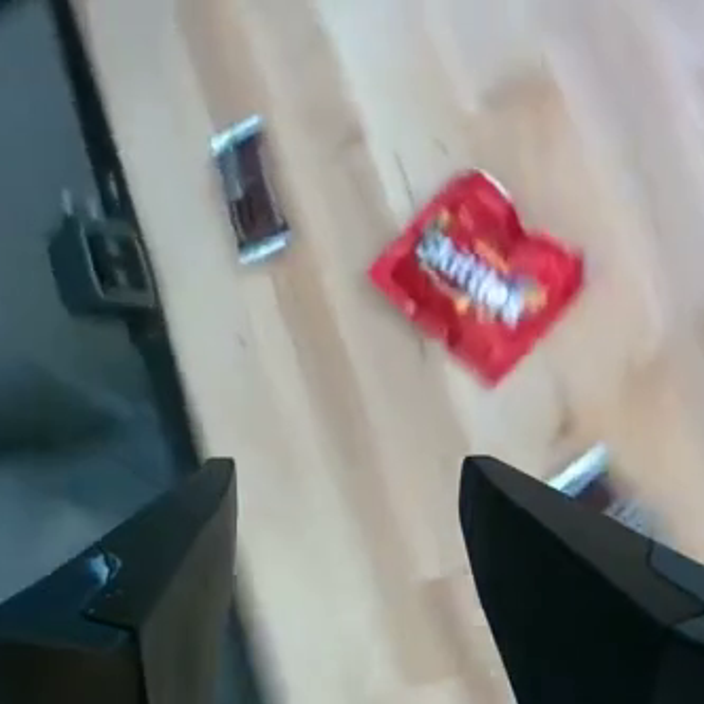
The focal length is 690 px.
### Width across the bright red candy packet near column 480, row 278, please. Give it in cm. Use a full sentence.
Width-wise, the bright red candy packet near column 480, row 278 comes in at 8.0 cm.

